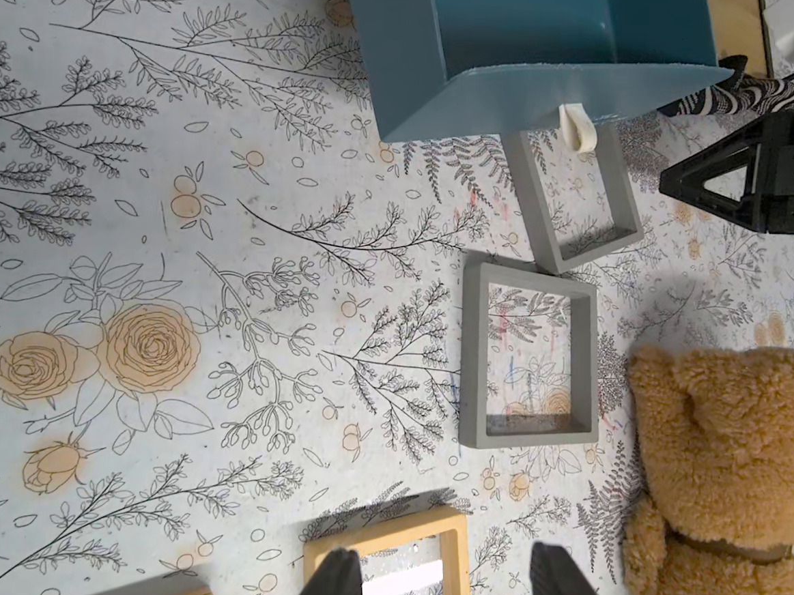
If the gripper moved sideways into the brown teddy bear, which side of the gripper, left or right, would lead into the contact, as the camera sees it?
Right.
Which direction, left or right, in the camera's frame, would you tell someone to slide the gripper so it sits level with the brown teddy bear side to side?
Right.
